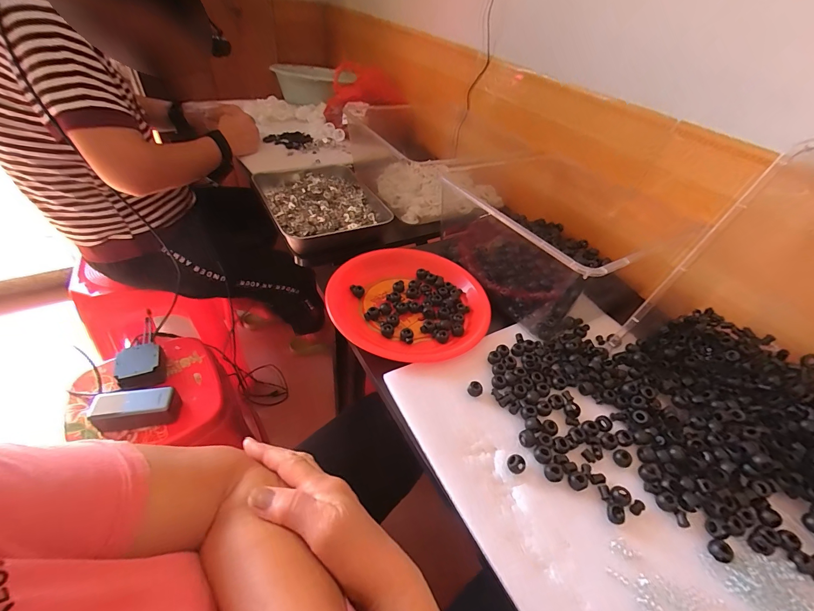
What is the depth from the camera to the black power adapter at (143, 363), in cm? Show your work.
Edge pixels: (113, 365), (166, 365)
Real size parallel to the image plane ≈ 10.7 cm
Size in pixels = 166 - 113 = 53 px
Focal length ≈ 350 px
Distance = focal length × real size / size in pixels = 350 × 10.7 / 53 = 70.7 cm
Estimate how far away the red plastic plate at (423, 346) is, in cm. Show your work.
Edge pixels: (325, 304), (490, 304)
Real size parallel to the image plane ≈ 24.1 cm
Size in pixels = 490 - 325 = 165 px
Distance = focal length × real size / size in pixels = 350 × 24.1 / 165 = 51.1 cm
